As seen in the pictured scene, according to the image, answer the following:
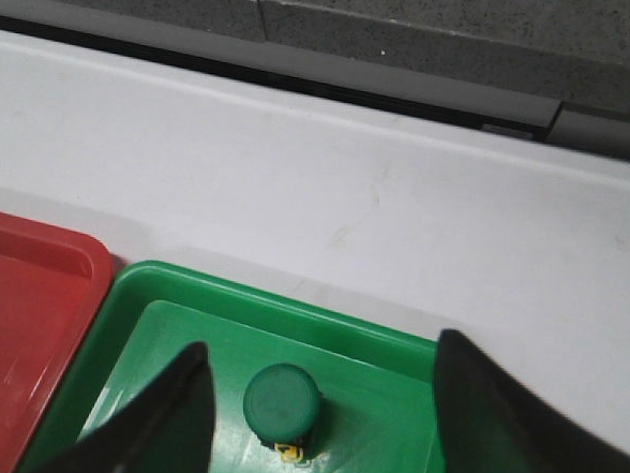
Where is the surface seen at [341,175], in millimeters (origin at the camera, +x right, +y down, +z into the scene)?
(21, -48, 416)

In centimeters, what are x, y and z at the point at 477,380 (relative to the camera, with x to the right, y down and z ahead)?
(2.7, 2.4, 8.9)

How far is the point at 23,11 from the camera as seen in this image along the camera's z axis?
492 mm

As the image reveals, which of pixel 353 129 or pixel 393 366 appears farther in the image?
pixel 353 129

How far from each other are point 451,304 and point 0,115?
0.412 meters

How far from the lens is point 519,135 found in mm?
428

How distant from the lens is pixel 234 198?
0.413 meters

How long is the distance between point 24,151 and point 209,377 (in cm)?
42.1

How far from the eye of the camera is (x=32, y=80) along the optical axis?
0.481m

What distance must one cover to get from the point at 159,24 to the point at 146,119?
3.13 inches

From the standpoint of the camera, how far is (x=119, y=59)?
486mm

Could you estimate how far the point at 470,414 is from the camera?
0.089 m

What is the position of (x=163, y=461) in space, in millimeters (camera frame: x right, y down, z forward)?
(-23, 33, 80)

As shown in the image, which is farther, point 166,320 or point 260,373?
point 166,320

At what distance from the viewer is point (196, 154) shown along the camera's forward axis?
43.5cm

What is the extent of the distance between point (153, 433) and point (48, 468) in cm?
1.4

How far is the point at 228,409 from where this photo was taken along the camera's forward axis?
340mm

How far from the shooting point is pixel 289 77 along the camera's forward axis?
1.501 feet

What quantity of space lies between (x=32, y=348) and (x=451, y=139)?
13.59 inches

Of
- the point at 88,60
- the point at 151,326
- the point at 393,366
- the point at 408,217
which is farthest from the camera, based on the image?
the point at 88,60

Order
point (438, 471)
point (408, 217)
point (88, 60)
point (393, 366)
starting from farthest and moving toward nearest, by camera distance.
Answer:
1. point (88, 60)
2. point (408, 217)
3. point (393, 366)
4. point (438, 471)

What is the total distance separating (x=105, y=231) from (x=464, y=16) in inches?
11.80
